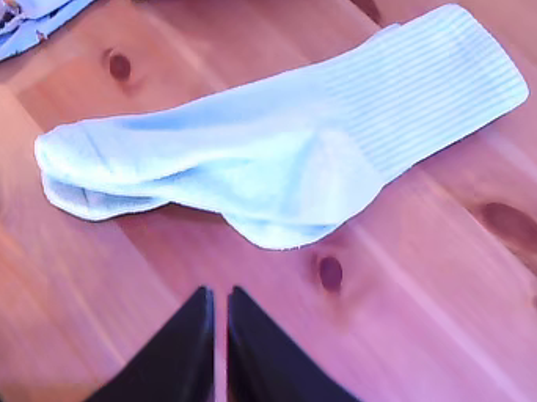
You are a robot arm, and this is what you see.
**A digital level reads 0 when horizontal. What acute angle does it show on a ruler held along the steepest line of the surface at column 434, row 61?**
14°

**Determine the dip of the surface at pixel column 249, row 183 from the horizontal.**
36°

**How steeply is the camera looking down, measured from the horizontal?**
66°

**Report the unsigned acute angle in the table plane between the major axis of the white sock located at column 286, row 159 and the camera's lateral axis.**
28°

